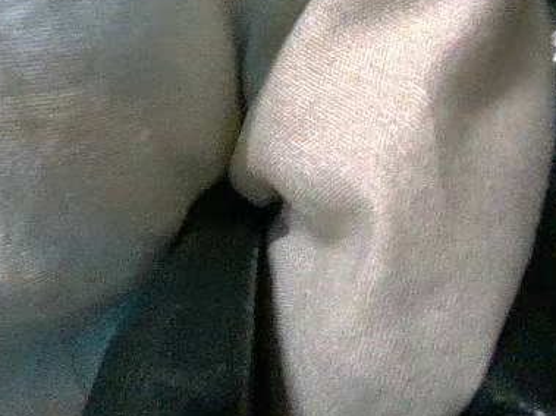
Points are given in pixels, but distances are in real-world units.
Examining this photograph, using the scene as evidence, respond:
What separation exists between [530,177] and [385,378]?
0.026 m

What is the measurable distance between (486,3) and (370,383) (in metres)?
0.040

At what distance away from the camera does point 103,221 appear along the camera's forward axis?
0.230ft

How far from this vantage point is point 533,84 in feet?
0.211

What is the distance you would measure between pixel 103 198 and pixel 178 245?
0.035 feet

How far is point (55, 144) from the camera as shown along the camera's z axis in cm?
6.2

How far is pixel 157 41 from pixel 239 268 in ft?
0.088

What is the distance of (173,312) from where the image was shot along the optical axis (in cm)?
6.3

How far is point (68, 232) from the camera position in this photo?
0.221ft

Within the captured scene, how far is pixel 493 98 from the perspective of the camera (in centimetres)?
6.1

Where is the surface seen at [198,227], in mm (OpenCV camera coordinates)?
(-10, 2, 73)

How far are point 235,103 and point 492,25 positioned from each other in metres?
0.031

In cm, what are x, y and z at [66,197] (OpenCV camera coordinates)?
(-2.3, -0.1, 6.6)

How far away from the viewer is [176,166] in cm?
7.3

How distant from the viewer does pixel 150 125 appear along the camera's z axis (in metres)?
0.068

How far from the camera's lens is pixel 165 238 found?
76mm

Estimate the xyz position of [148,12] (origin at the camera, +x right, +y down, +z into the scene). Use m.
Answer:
(-0.014, -0.021, 0.062)

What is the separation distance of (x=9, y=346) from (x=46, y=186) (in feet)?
0.066
